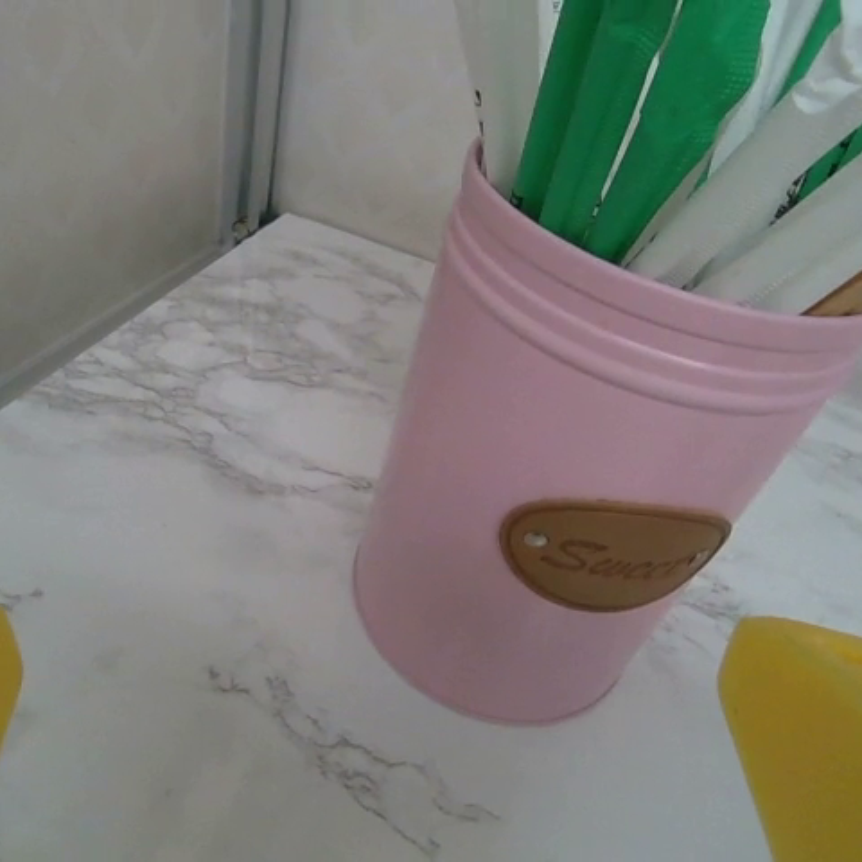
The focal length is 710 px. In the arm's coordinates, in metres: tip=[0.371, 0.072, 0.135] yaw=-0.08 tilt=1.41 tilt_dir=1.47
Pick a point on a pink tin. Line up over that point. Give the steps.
Pink tin: at (571, 378)
Going straight down, the gripper lands: below the picture
Offset right in the picture ~ 0.041 m
Offset up in the picture ~ 0.066 m
Picture right, in the arm's axes = (cos(yaw), sin(yaw)) = (cos(-0.08), sin(-0.08)) = (0.997, -0.080)
Picture up, in the arm's axes = (-sin(yaw), cos(yaw)) = (0.080, 0.997)
Move = offset right * picture right + offset up * picture up = 0.041 * (0.997, -0.080) + 0.066 * (0.080, 0.997) = (0.046, 0.063) m
Target = tip + move = (0.371, 0.072) + (0.046, 0.063) = (0.417, 0.135) m
Length of the move = sqrt(0.046**2 + 0.063**2) = 0.078 m
Lined up before the move (within 0.02 m)? 0.078 >= 0.02, so no
